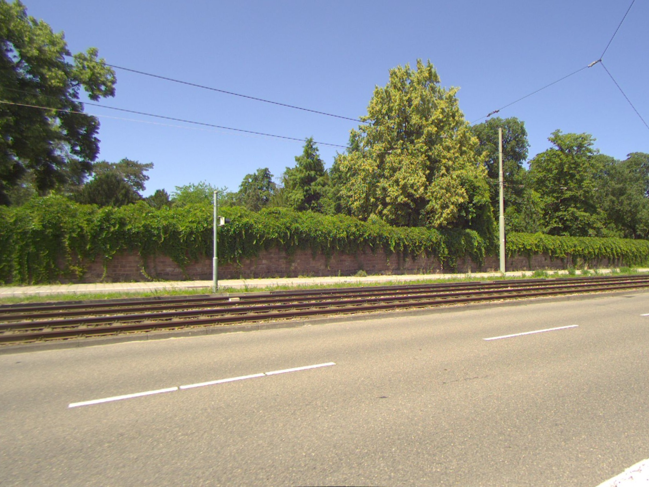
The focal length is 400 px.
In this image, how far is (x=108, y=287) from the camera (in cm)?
1428

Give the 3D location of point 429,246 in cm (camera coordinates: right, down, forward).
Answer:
(715, 18, 2674)

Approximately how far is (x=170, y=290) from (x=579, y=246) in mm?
36295

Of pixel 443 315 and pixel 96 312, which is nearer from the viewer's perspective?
pixel 443 315

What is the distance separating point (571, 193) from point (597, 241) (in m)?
5.64

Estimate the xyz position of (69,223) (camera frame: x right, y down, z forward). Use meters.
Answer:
(-10.25, -0.77, 16.57)

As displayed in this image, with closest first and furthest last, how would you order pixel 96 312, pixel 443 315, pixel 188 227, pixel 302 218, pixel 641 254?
pixel 443 315 < pixel 96 312 < pixel 188 227 < pixel 302 218 < pixel 641 254

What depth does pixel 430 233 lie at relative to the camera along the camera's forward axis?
26.6m

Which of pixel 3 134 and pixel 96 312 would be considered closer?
pixel 96 312

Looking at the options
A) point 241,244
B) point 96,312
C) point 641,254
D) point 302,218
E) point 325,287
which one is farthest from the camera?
point 641,254

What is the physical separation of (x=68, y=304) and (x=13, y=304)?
121 centimetres

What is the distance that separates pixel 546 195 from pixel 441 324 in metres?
39.5

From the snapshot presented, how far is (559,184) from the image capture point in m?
42.6

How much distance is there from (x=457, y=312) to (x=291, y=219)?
1321 centimetres

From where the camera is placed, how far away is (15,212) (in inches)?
627

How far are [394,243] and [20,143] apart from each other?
19439 mm

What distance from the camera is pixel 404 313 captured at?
31.5 feet

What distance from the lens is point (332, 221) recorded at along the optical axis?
2273cm

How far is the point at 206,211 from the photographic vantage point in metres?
19.3

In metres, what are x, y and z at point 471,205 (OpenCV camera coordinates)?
(10.84, -2.72, 28.90)

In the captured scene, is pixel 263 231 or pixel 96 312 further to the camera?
pixel 263 231

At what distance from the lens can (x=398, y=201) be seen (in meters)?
28.4

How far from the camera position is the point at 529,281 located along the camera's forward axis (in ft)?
64.6
